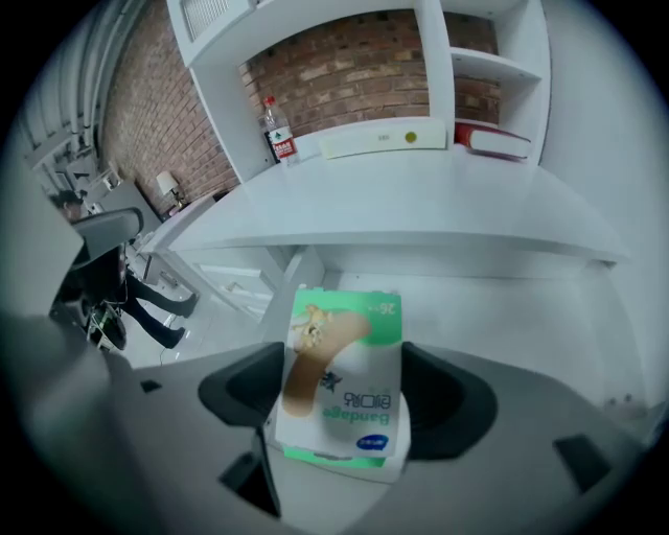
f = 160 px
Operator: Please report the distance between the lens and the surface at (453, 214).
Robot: 13.1 centimetres
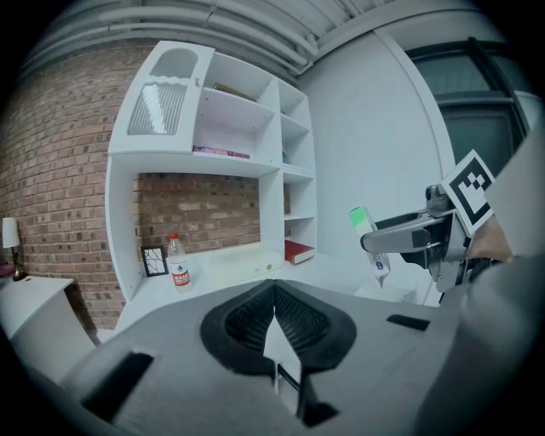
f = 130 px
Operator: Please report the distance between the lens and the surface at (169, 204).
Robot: 58.9 centimetres
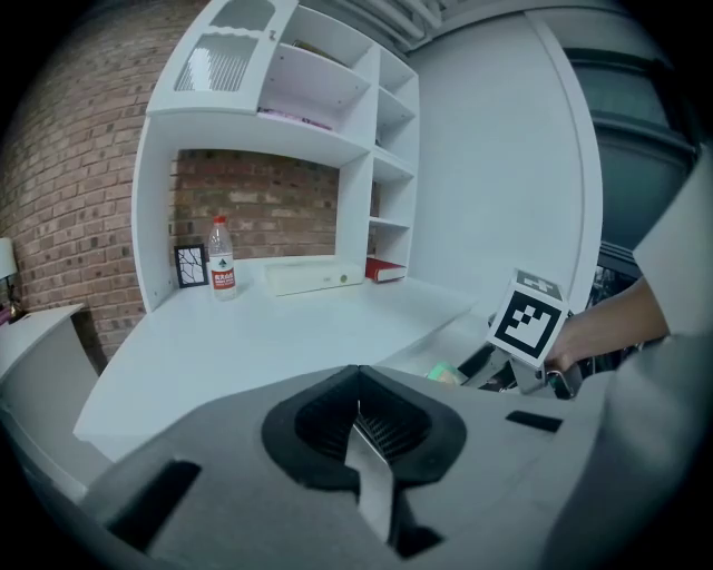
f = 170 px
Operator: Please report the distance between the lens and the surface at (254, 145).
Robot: 44.5 centimetres
